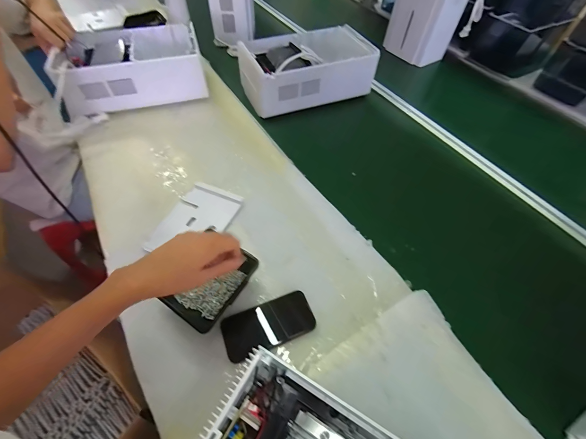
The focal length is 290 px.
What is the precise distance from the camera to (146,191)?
0.665 metres

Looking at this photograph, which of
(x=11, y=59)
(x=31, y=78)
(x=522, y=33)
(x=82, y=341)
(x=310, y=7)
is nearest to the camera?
(x=82, y=341)

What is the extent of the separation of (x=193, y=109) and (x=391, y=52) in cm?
84.0

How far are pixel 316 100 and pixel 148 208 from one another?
56.4cm

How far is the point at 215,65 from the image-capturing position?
119.6cm

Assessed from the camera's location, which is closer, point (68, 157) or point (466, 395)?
point (466, 395)

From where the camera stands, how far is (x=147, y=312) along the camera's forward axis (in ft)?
1.544

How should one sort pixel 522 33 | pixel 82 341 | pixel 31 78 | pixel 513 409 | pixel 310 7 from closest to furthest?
pixel 82 341
pixel 513 409
pixel 31 78
pixel 522 33
pixel 310 7

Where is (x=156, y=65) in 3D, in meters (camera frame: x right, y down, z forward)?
(-0.357, -0.403, 0.758)

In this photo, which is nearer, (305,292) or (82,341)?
(82,341)

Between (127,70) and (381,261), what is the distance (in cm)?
78.0

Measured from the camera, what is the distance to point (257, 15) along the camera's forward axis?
1.244m

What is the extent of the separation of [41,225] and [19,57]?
21.09 inches

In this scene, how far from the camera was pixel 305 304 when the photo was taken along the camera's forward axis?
0.500 meters

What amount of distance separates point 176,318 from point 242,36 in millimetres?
1083

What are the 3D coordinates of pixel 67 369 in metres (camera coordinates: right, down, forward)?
(-0.715, 0.477, 0.919)

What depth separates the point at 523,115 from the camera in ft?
3.432

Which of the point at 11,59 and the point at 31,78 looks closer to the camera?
the point at 11,59

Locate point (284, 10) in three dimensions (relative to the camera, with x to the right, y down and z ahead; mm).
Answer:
(-67, -1699, 2352)

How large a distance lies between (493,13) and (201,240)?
1386 mm

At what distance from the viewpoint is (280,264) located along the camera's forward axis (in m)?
0.588

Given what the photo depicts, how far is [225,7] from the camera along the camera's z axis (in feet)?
3.456

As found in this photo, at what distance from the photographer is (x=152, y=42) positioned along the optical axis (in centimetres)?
89.6
